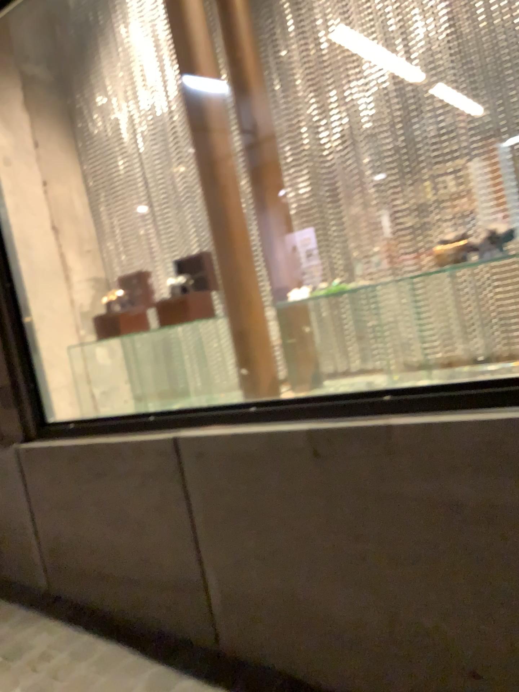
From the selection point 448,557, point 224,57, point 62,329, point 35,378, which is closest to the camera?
point 448,557

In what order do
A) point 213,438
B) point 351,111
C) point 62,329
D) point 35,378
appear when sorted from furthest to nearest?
point 62,329 > point 35,378 > point 351,111 > point 213,438

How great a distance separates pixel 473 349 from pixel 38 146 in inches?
74.5

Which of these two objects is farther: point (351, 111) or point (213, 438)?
point (351, 111)

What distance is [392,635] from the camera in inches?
57.0

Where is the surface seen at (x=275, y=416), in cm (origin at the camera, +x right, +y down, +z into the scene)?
(5, 21, 157)

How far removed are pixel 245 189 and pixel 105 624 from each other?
149cm

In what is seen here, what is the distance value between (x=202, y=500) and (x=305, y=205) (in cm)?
108

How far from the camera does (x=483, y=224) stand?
1.75 metres

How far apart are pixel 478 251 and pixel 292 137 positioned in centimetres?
82

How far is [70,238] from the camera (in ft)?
8.24

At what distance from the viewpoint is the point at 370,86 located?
1.89 m

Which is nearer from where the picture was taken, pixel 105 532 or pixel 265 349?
pixel 265 349

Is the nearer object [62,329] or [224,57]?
[224,57]

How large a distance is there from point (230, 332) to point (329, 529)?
2.08 ft

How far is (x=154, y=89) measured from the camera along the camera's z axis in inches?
92.6

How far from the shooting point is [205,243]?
232cm

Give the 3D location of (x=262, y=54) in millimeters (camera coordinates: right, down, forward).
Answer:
(14, -990, 2031)

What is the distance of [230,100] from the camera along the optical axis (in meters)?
1.74

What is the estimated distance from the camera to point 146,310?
7.58 ft

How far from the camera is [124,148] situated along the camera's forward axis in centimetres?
250

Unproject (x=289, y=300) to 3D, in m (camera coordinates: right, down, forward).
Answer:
(0.10, -0.13, 1.90)

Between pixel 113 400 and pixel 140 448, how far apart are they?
2.73ft
